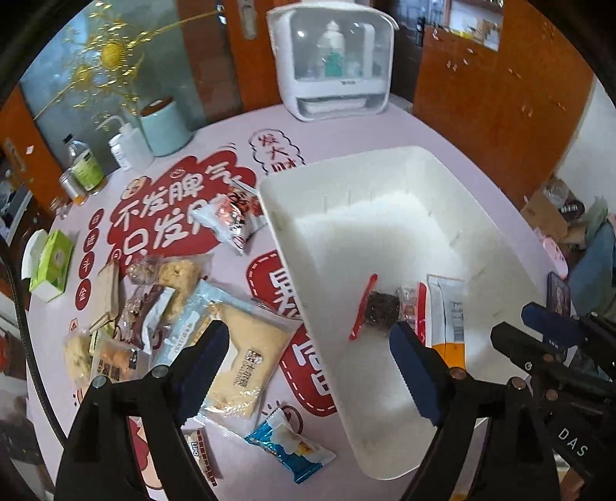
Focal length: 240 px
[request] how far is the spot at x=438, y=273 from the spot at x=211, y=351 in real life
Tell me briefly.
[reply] approx 11.2 inches
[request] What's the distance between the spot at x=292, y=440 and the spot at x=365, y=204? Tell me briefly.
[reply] I'd say 12.5 inches.
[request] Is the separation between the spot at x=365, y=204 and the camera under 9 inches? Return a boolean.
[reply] false
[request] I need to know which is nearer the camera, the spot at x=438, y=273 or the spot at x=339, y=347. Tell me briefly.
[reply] The closer one is the spot at x=339, y=347.
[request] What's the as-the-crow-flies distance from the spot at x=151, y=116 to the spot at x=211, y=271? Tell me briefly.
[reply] Roughly 16.1 inches.
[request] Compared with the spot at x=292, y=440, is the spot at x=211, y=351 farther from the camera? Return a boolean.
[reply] false
